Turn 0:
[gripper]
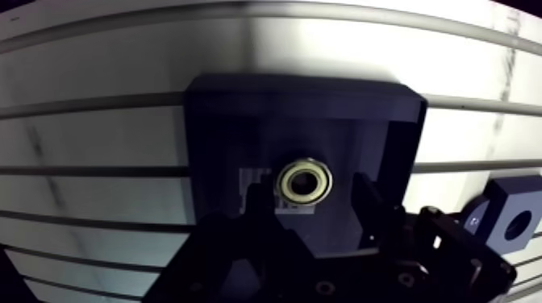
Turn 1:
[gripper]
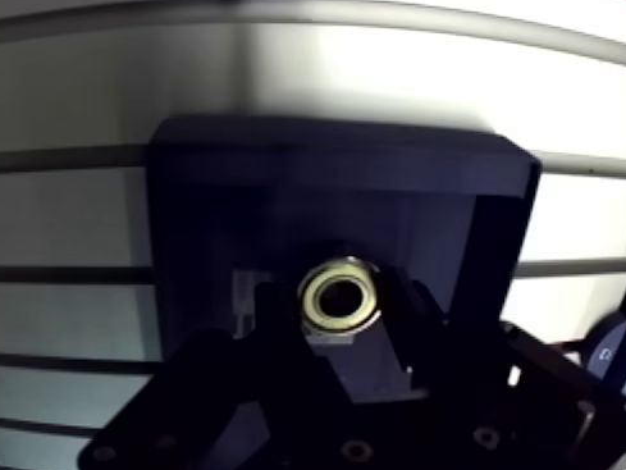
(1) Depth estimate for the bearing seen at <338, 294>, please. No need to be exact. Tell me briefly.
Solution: Close to 18 cm.
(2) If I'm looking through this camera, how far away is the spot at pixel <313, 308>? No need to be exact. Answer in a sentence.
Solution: The spot at pixel <313, 308> sits about 18 cm away.
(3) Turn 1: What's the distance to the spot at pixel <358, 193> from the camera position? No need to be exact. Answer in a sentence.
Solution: I'd say 17 cm.
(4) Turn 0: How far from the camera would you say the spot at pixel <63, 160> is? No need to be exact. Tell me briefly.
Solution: About 19 cm from the camera.
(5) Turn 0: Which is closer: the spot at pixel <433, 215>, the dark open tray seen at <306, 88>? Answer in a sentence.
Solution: Pretty sure it's the spot at pixel <433, 215>.
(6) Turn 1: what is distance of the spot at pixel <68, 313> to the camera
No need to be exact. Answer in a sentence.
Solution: It's 19 cm away.
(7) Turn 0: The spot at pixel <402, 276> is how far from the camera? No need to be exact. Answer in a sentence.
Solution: The depth is 8 cm.
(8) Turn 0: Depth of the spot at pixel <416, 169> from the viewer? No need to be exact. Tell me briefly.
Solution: Roughly 20 cm from the viewpoint.
